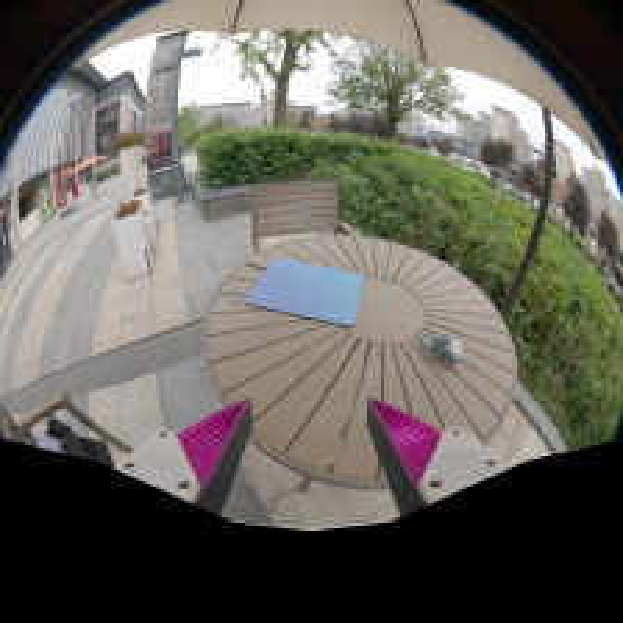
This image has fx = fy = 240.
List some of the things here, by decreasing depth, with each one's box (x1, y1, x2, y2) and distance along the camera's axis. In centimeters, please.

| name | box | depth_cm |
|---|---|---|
| white planter | [111, 209, 153, 281] | 180.0 |
| wooden slatted chair | [248, 181, 359, 250] | 118.8 |
| blue rectangular mat | [245, 259, 364, 325] | 61.8 |
| small green glass object | [423, 334, 462, 362] | 46.1 |

